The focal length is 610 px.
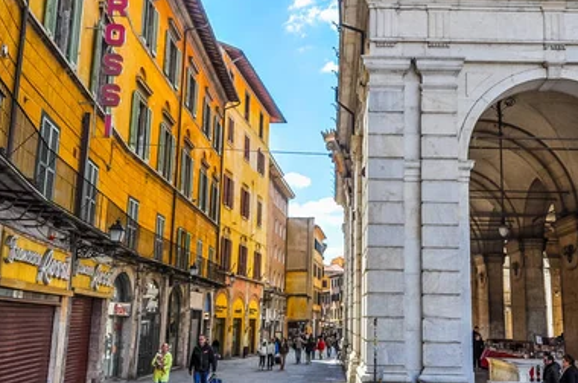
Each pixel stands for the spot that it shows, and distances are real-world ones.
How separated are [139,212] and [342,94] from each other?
25.5 ft

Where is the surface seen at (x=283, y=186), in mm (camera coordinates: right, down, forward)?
(-409, -435, 51424)

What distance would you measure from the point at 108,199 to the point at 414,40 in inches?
332

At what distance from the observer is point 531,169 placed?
2314cm

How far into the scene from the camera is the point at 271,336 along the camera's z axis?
45745mm

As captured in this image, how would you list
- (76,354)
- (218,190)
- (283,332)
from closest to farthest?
(76,354), (218,190), (283,332)

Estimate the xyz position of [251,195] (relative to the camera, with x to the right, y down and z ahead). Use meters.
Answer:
(-2.37, 0.26, 39.48)

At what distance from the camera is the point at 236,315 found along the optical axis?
35.6 meters

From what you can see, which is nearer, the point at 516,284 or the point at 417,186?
the point at 417,186

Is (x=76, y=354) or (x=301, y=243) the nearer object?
(x=76, y=354)

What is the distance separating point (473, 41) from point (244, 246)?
25.8 m

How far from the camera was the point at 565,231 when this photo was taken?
20.5 metres

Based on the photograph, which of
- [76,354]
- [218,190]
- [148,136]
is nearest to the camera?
[76,354]

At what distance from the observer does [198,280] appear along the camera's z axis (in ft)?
86.0

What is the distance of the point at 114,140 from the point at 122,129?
2.78 feet

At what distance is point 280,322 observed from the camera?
50715mm

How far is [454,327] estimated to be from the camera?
12.3 m

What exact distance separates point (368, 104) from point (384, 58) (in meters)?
1.07

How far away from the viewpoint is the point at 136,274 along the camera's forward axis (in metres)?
19.2

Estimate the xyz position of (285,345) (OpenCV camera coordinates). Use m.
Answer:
(-0.15, 6.62, 26.02)

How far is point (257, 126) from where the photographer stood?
41.1 m

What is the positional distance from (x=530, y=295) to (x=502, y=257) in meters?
3.68

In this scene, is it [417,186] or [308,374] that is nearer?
[417,186]
